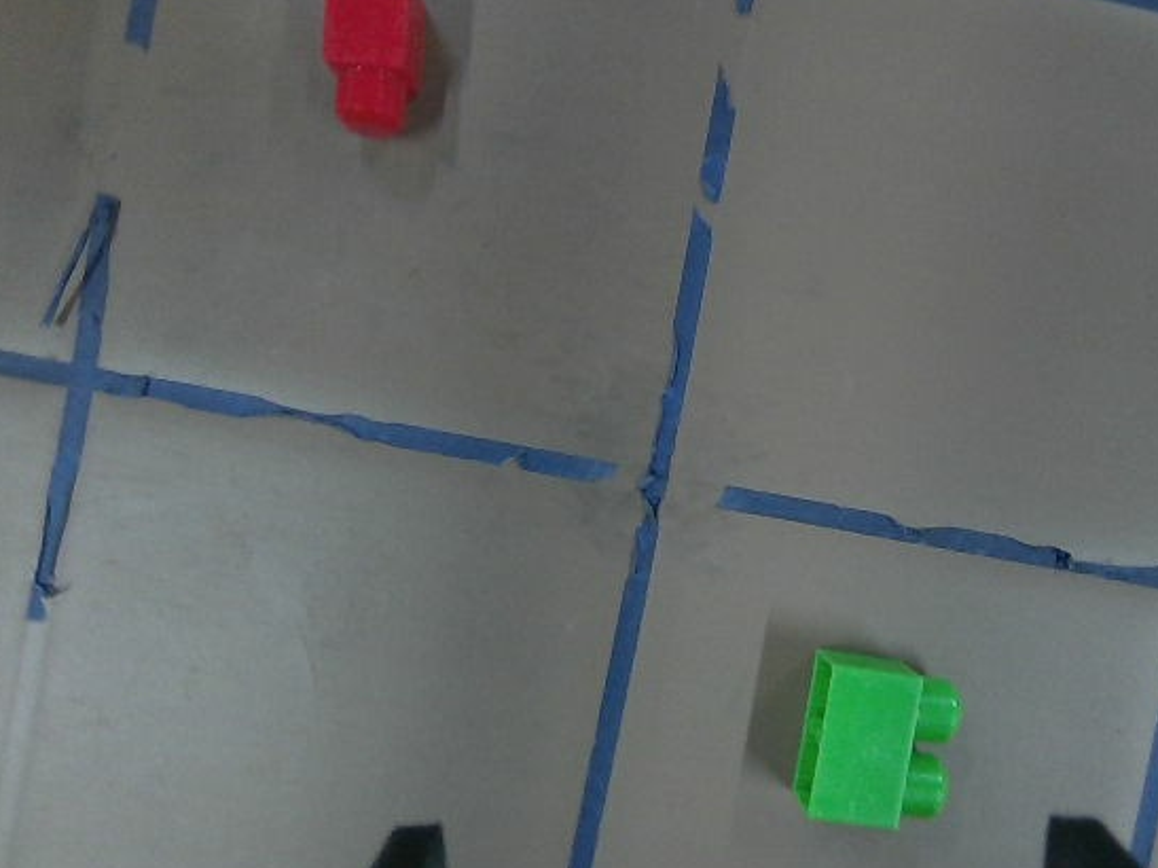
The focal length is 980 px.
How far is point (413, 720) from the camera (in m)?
0.414
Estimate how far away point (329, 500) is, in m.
0.407
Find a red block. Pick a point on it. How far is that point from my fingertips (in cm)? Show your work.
Where the fingertips would meet: pixel (740, 846), depth ≈ 16.0 cm
Red block: pixel (373, 17), depth ≈ 36.6 cm
Forward = object depth − fingertip depth = 36.6 − 16.0 = 20.6 cm
Right of the fingertips ≈ -12.1 cm
Down from the fingertips ≈ -23.5 cm
Straight-line distance = √(forward² + right² + down²) = √(20.6² + (-12.1)² + (-23.5)²) = 33.5 cm
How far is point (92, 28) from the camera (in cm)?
39.1
